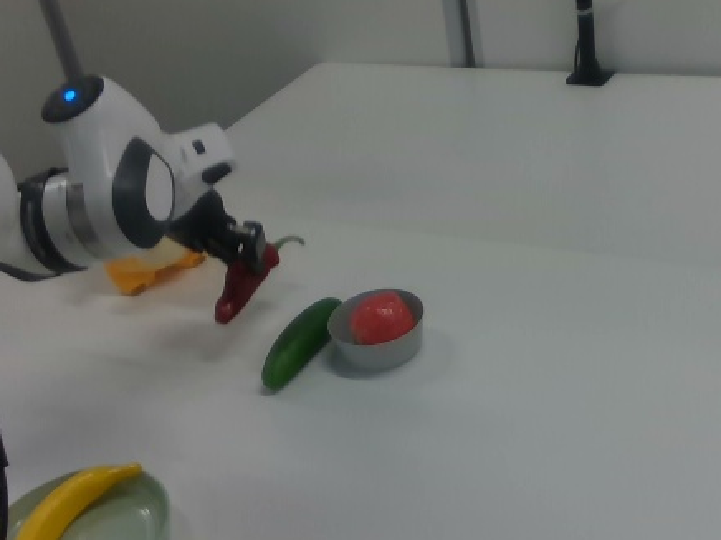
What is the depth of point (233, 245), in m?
1.220
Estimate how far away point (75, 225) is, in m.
0.967
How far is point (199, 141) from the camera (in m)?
1.112
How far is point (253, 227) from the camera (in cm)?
118.2
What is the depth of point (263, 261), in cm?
126.7
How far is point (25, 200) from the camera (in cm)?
98.5
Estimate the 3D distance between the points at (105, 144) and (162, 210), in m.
0.084
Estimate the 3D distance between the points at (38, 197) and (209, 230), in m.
0.217
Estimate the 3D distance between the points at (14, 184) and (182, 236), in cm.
36.6
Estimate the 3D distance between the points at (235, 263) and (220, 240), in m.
0.099
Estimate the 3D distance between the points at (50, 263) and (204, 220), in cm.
19.6
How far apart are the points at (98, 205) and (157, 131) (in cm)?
12.8
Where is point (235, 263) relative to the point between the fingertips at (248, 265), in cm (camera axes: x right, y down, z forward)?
-1.8, -0.2, 0.4
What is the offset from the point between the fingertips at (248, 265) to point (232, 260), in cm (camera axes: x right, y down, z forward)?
-2.1, -0.6, -0.3
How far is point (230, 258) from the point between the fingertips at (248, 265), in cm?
2.4
